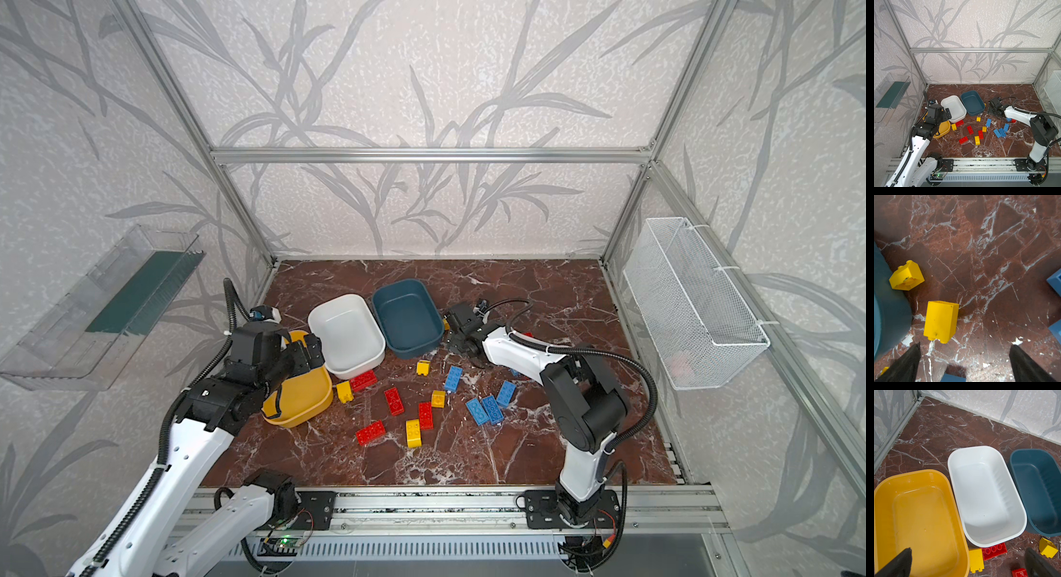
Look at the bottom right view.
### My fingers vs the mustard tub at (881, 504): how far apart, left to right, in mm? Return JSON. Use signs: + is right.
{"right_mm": -194}

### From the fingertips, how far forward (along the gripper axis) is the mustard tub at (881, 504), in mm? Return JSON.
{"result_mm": 160}

